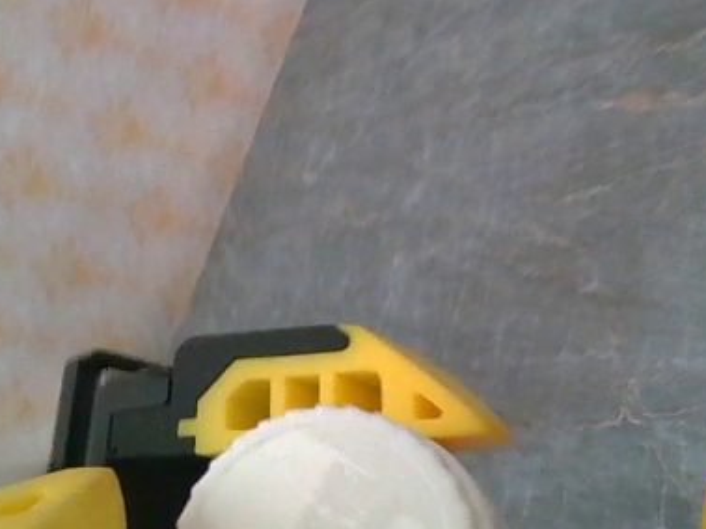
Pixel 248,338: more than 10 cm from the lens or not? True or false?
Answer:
True
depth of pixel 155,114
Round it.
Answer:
Around 70 cm
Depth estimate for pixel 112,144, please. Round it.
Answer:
Around 68 cm
